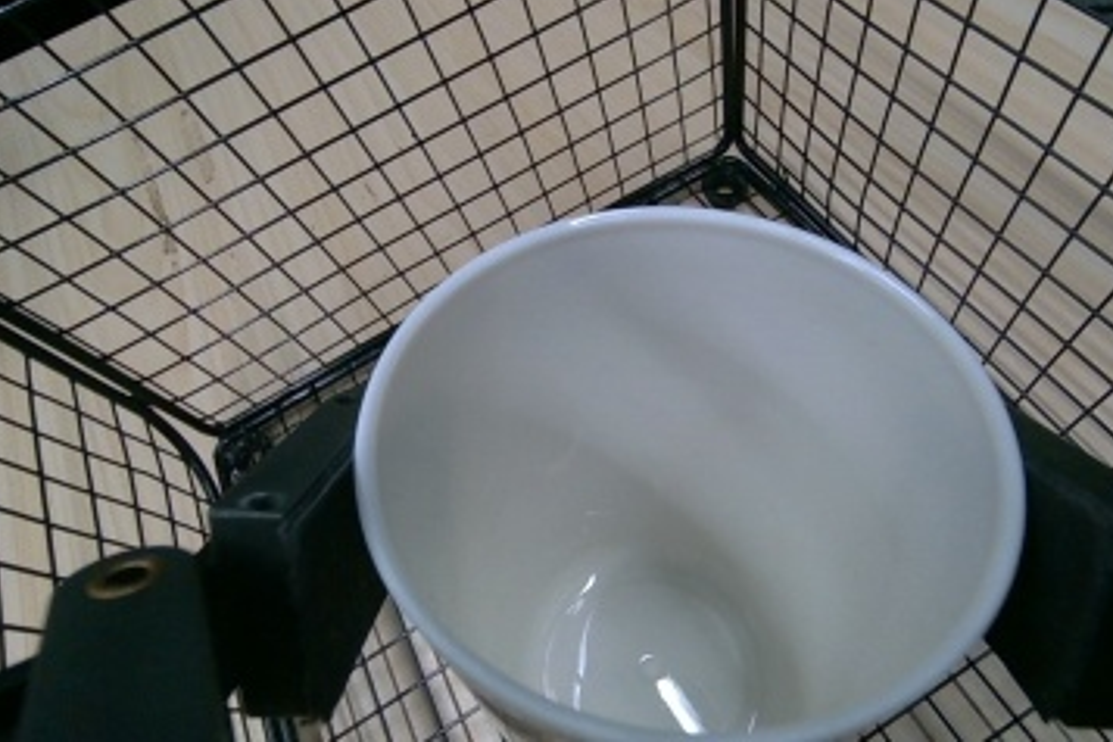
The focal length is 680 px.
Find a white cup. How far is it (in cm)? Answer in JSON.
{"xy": [687, 453], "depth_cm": 10.5}
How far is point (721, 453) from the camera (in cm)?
10.2
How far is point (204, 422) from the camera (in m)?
0.211
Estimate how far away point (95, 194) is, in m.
0.299
